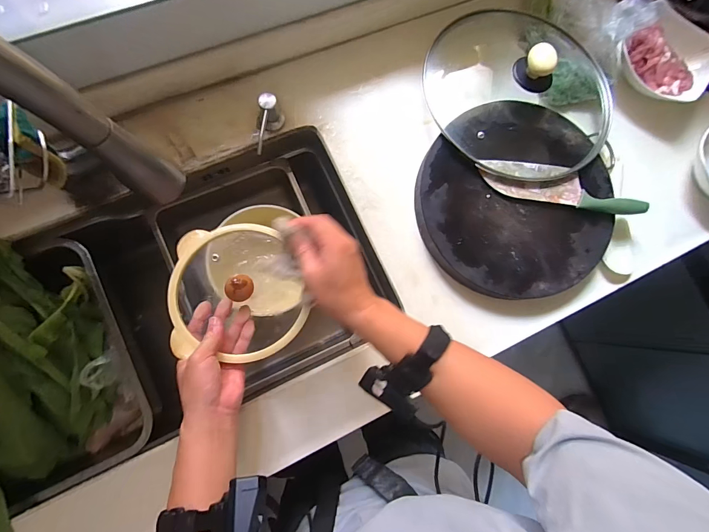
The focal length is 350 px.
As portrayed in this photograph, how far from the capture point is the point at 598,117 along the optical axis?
606mm

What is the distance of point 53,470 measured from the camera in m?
0.53

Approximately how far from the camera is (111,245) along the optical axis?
0.64 m

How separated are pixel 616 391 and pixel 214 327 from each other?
1404 millimetres

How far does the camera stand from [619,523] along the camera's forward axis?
0.22 m

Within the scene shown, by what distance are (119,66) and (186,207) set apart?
0.23m

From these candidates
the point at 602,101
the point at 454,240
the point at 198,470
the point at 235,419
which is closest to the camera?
the point at 198,470

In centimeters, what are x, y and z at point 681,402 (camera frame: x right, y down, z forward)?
(94.7, 39.7, 100.6)

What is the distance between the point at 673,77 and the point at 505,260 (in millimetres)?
463

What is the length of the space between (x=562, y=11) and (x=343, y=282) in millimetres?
639

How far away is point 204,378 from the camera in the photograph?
15.69 inches

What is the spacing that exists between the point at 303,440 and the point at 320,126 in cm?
49.1

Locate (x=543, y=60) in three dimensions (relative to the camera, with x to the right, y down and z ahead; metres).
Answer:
(0.273, -0.297, 0.502)

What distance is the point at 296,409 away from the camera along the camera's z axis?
1.678 feet

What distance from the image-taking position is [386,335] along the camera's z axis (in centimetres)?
37.1

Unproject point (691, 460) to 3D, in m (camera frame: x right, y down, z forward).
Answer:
(1.009, 0.584, 1.040)

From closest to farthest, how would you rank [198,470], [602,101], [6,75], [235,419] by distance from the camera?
[6,75] < [198,470] < [235,419] < [602,101]

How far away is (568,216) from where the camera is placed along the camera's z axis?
0.56 metres

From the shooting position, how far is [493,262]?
53.4 centimetres

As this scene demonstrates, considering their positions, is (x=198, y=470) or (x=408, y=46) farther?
(x=408, y=46)

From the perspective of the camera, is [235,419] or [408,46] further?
[408,46]

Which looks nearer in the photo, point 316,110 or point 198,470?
point 198,470

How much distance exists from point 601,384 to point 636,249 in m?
0.78
